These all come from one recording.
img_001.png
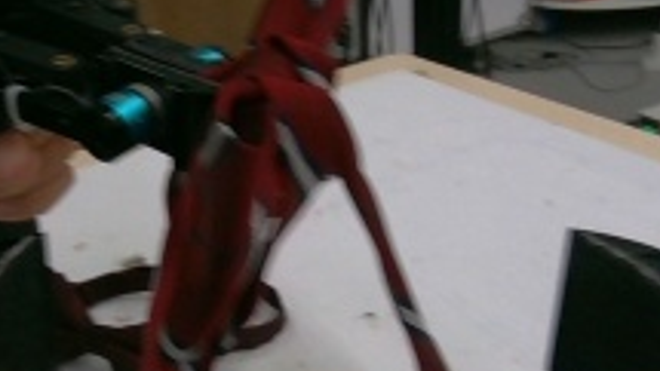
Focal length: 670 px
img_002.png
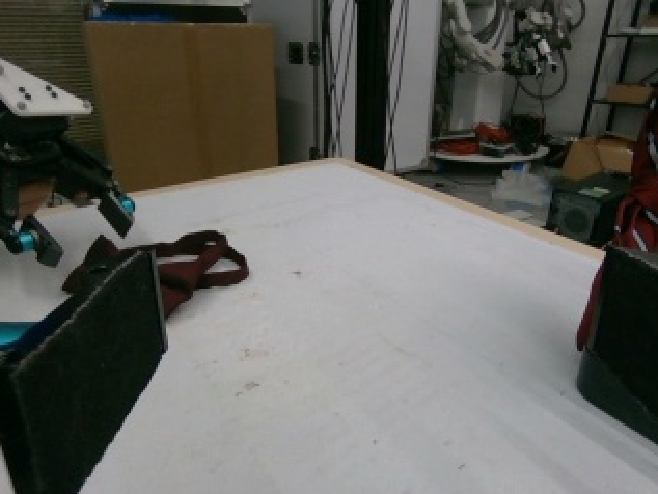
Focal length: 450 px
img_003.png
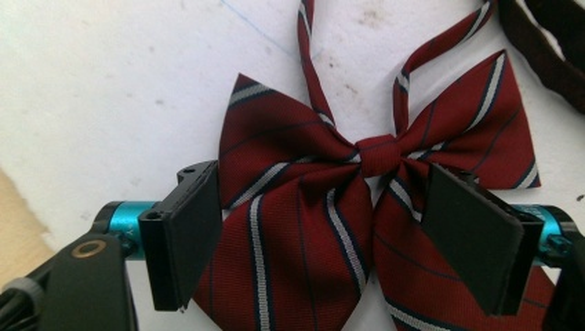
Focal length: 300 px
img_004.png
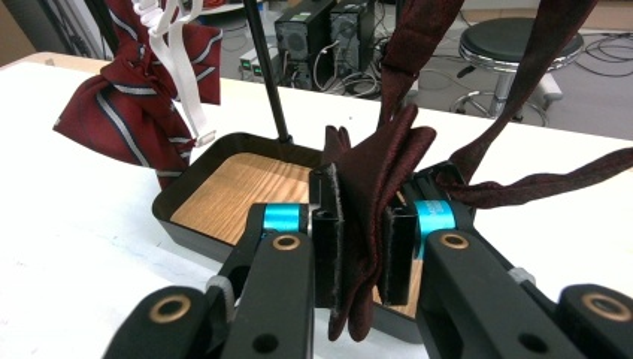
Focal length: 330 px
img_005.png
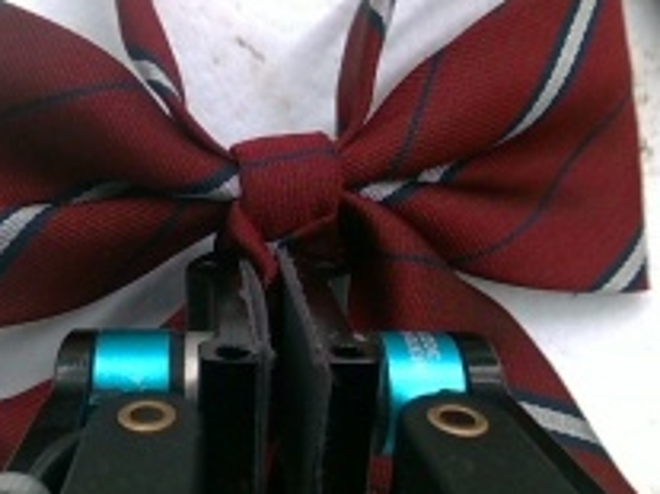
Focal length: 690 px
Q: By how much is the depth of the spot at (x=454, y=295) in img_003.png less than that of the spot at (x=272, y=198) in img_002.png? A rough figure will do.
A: 490 millimetres
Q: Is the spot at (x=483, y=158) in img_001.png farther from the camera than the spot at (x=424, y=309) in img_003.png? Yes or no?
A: Yes
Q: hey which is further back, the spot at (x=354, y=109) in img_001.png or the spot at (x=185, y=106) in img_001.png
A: The spot at (x=354, y=109) in img_001.png
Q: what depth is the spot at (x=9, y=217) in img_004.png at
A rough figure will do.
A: 270 millimetres
